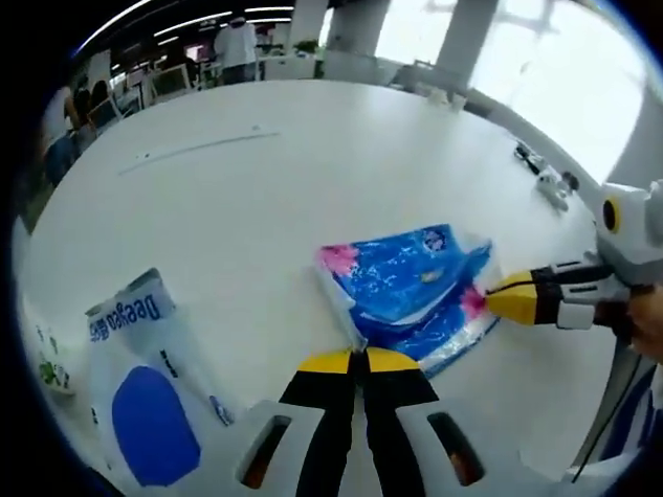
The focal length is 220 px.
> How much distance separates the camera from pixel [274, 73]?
199.3 centimetres
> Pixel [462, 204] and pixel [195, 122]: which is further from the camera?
pixel [195, 122]
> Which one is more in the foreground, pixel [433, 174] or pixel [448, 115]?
pixel [433, 174]
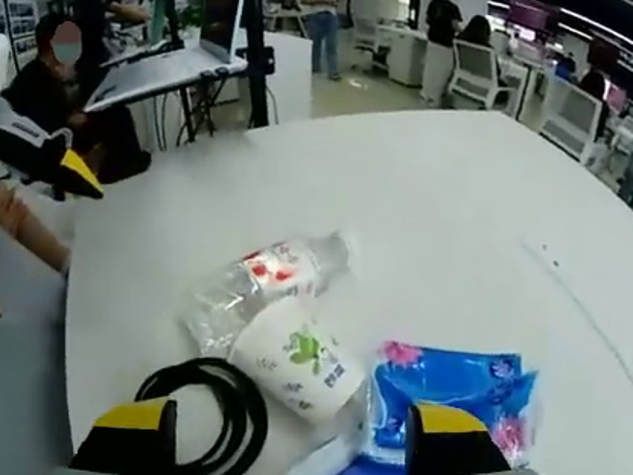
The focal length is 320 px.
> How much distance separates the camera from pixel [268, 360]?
19.7 centimetres
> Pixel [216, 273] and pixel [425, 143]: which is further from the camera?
pixel [425, 143]
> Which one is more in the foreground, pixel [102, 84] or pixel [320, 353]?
pixel [320, 353]
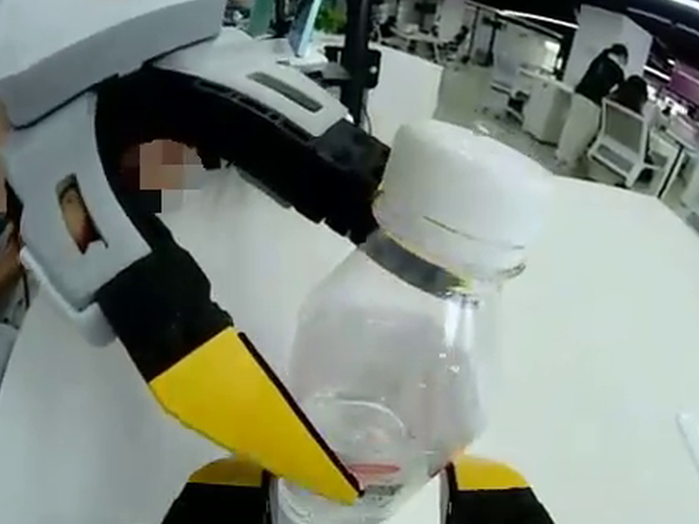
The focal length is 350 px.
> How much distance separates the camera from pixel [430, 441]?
7.0 centimetres
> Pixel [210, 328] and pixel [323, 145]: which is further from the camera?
pixel [323, 145]
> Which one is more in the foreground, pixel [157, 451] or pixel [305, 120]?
pixel [305, 120]
